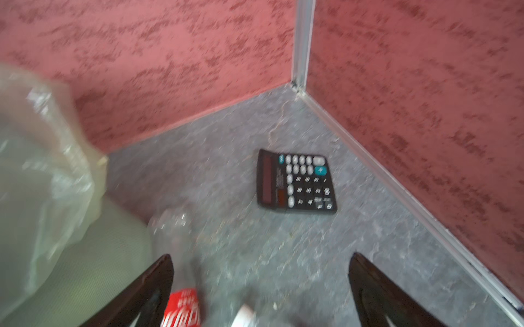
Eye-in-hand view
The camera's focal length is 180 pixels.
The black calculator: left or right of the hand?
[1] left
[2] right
2
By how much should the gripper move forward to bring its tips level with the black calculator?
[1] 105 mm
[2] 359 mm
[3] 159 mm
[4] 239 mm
4
